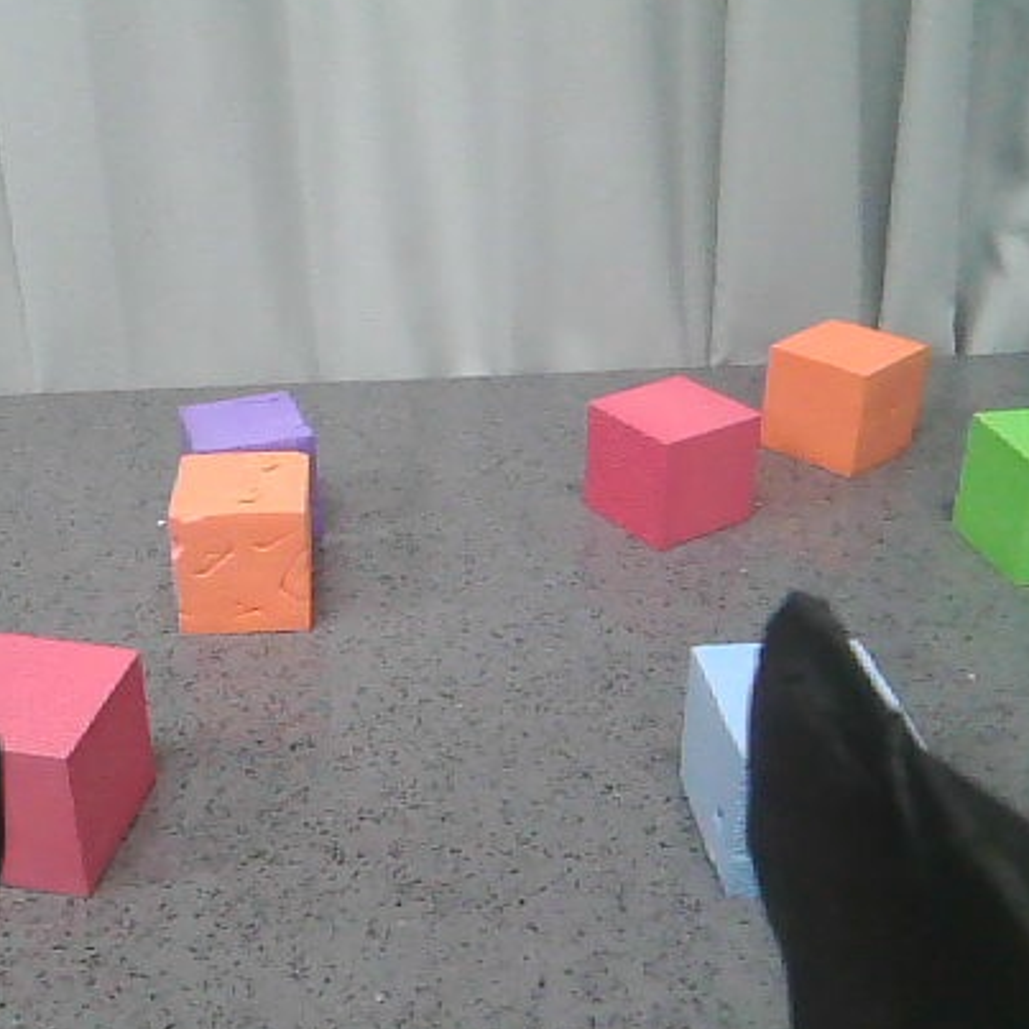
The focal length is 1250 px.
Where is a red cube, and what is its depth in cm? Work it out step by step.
Location: (670, 443)
Opposite edges: (589, 459), (755, 465)
Apparent size = √((755 − 589)² + (465 − 459)²) = 166 px
True size ≈ 8.2 cm
Depth = focal length × true size / apparent size = 1250 × 8.2 / 166 = 61.7 cm
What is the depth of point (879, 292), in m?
0.817
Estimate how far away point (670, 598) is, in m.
0.584
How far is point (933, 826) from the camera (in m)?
0.082
